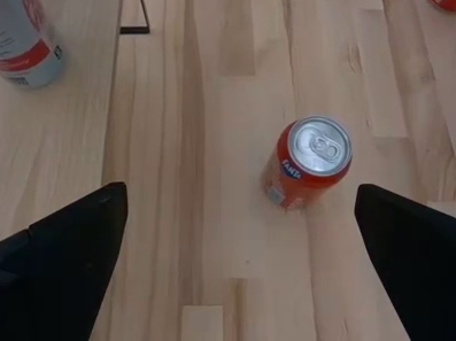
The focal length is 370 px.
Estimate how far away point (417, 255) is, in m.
0.080
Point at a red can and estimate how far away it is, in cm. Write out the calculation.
Pixel: (307, 167)
Edges: (283, 132), (325, 188)
Apparent span = sqrt((325 - 283)**2 + (188 - 132)**2) = 70 px
True span ~ 5.9 cm
Depth = focal length * true span / apparent span = 370 * 5.9 / 70 = 31.2 cm
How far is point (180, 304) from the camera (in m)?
0.380
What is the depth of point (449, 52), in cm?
49.2
